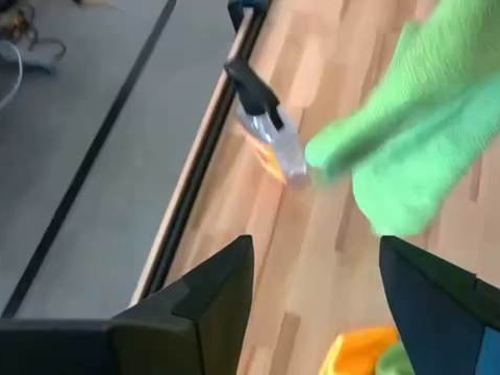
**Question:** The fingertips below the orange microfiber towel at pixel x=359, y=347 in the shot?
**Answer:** no

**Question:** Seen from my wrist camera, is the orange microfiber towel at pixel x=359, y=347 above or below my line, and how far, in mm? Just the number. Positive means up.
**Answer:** -265

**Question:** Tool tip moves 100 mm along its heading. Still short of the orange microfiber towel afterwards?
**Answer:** yes

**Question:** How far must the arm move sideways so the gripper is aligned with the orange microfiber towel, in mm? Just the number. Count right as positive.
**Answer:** 78

